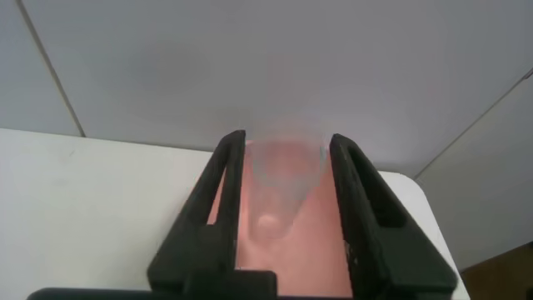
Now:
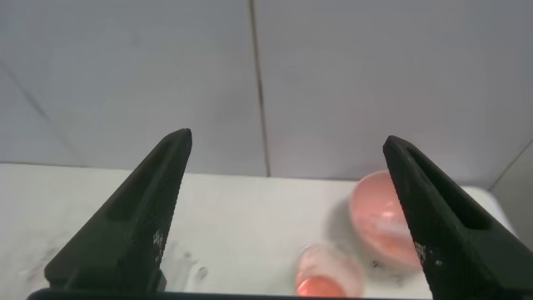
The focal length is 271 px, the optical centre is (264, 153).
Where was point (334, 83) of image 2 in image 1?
out of view
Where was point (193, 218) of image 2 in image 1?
out of view
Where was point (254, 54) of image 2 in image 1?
out of view
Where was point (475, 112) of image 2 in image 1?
[436, 50]
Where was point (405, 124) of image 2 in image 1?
[321, 58]
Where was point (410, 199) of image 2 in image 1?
on the gripper
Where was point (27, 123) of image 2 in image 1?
out of view
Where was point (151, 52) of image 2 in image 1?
out of view
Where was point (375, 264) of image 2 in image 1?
out of view
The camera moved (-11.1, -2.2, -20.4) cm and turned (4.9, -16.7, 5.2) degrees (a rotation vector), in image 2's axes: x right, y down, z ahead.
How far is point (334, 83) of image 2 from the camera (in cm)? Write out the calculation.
Match in image 1: out of view, so can't triangulate
Estimated depth ≈ 37.3 cm
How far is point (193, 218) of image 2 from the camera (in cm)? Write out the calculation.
Match in image 1: out of view, so can't triangulate
Estimated depth ≈ 47.6 cm
